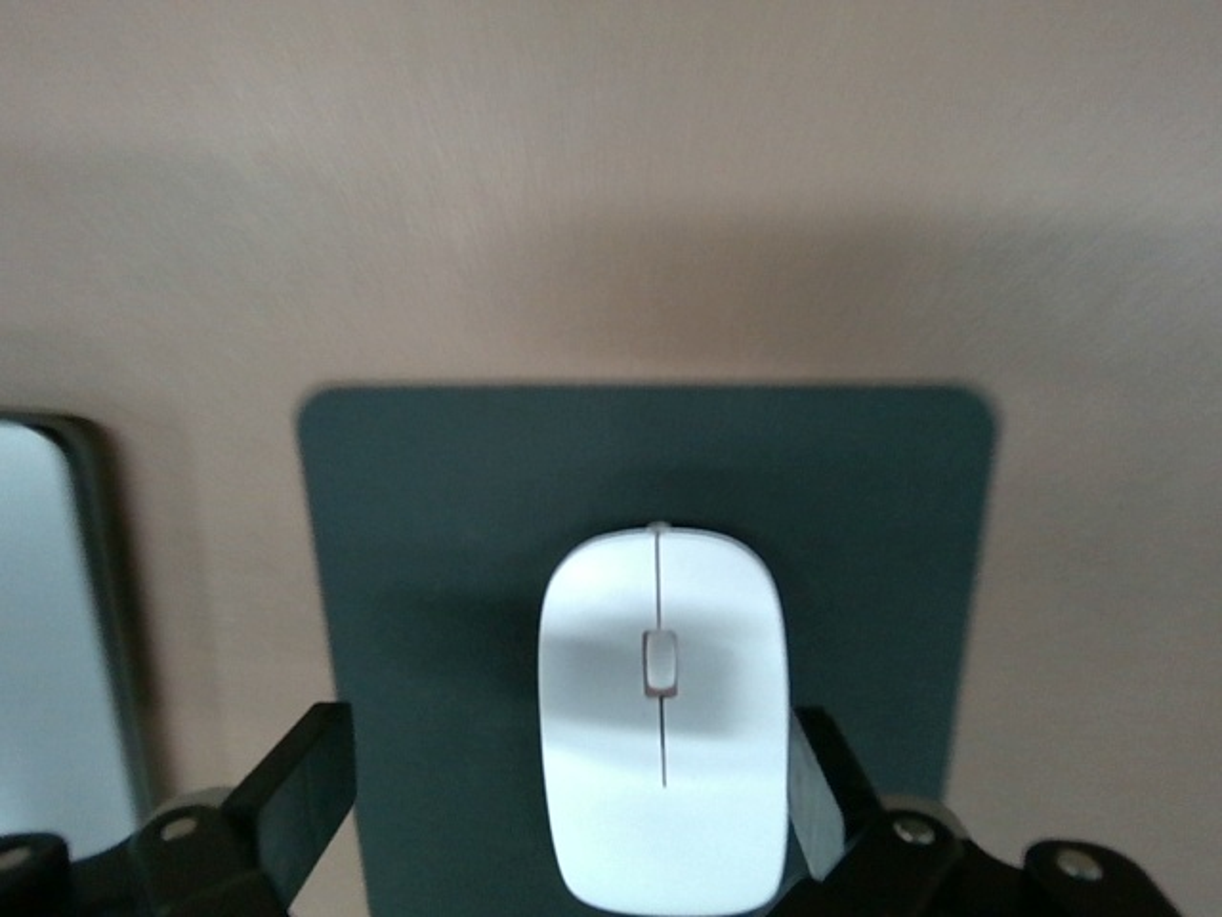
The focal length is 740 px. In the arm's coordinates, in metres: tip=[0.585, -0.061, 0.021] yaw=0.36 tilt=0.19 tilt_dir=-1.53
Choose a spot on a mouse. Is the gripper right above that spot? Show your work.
Mouse: at (663, 717)
Where the gripper would land: (575, 719)
Error right in the image ≈ 0.021 m
Error up in the image ≈ 0.001 m
Image right, in the arm's axes = (cos(yaw), sin(yaw)) = (cos(0.36), sin(0.36)) = (0.936, 0.352)
Image up, in the arm's axes = (-sin(yaw), cos(yaw)) = (-0.352, 0.936)
Move = error right × image right + error up × image up = 0.021 × (0.936, 0.352) + 0.001 × (-0.352, 0.936) = (0.019, 0.008) m
Target = tip + move = (0.585, -0.061) + (0.019, 0.008) = (0.604, -0.053) m
Distance to move = √(0.019² + 0.008²) = 0.021 m
Lined up (within 0.02 m)? 0.021 ≥ 0.02, so no
